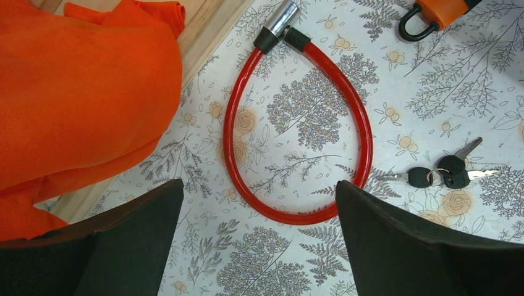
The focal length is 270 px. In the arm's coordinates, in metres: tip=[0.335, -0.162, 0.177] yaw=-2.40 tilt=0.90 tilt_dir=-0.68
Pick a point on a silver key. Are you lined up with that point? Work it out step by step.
Silver key: pixel (464, 151)
Going straight down, the gripper lands at: (287, 168)
Gap right in the picture ≈ 0.187 m
Gap up in the picture ≈ 0.020 m
Picture right, in the arm's axes = (cos(yaw), sin(yaw)) = (cos(-2.40), sin(-2.40)) = (-0.737, -0.675)
Picture up, in the arm's axes = (-sin(yaw), cos(yaw)) = (0.675, -0.737)
Move = gap right × picture right + gap up × picture up = 0.187 × (-0.737, -0.675) + 0.020 × (0.675, -0.737) = (-0.124, -0.141) m
Goal = tip + move = (0.335, -0.162) + (-0.124, -0.141) = (0.211, -0.303) m
Distance to move = √((-0.124)² + (-0.141)²) = 0.188 m
Lined up (within 0.02 m)? 0.188 ≥ 0.02, so no
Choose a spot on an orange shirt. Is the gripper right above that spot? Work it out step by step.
Orange shirt: pixel (91, 61)
Going straight down, the gripper lands at: (287, 168)
Gap right in the picture ≈ -0.136 m
Gap up in the picture ≈ 0.088 m
Picture right, in the arm's axes = (cos(yaw), sin(yaw)) = (cos(-2.40), sin(-2.40)) = (-0.737, -0.675)
Picture up, in the arm's axes = (-sin(yaw), cos(yaw)) = (0.675, -0.737)
Move = gap right × picture right + gap up × picture up = -0.136 × (-0.737, -0.675) + 0.088 × (0.675, -0.737) = (0.160, 0.027) m
Goal = tip + move = (0.335, -0.162) + (0.160, 0.027) = (0.495, -0.135) m
Distance to move = √(0.160² + 0.027²) = 0.162 m
Lined up (within 0.02 m)? 0.162 ≥ 0.02, so no
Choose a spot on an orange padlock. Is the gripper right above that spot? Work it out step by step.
Orange padlock: pixel (441, 12)
Going straight down, the gripper lands at: (287, 168)
Gap right in the picture ≈ 0.155 m
Gap up in the picture ≈ 0.158 m
Picture right, in the arm's axes = (cos(yaw), sin(yaw)) = (cos(-2.40), sin(-2.40)) = (-0.737, -0.675)
Picture up, in the arm's axes = (-sin(yaw), cos(yaw)) = (0.675, -0.737)
Move = gap right × picture right + gap up × picture up = 0.155 × (-0.737, -0.675) + 0.158 × (0.675, -0.737) = (-0.008, -0.221) m
Goal = tip + move = (0.335, -0.162) + (-0.008, -0.221) = (0.327, -0.383) m
Distance to move = √((-0.008)² + (-0.221)²) = 0.221 m
Lined up (within 0.02 m)? 0.221 ≥ 0.02, so no
